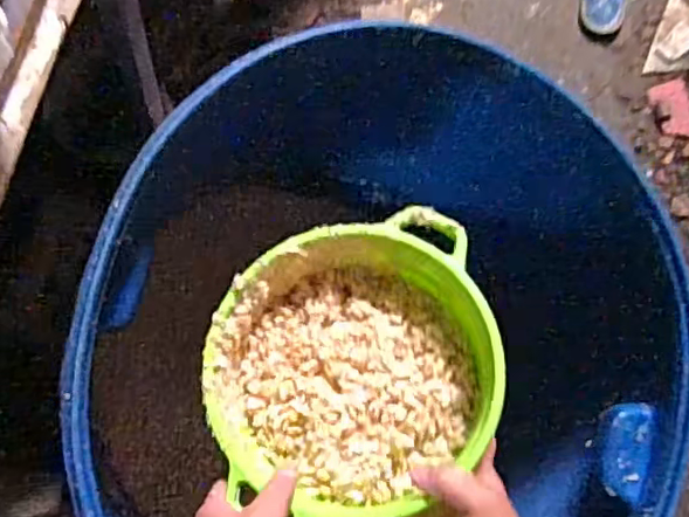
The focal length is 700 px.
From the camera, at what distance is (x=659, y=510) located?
1.947ft

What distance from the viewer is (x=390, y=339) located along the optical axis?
52.7 cm

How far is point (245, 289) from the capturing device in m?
0.52

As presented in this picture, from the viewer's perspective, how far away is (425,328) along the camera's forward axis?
0.54 m

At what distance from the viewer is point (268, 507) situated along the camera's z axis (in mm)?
445

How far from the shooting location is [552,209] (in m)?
0.73

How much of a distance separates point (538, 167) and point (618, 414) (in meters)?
0.26

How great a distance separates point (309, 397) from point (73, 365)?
170 mm

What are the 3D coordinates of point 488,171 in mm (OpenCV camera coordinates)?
(153, -91, 760)

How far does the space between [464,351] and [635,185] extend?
239mm

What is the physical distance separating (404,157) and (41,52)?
424mm

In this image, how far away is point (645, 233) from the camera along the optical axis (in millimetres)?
659

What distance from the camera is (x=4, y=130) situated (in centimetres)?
46.2

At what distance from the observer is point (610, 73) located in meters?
1.37

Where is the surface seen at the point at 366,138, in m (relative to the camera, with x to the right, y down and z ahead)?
(0.025, -0.136, 0.819)

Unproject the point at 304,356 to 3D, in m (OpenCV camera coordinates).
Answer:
(-0.031, 0.078, 0.541)
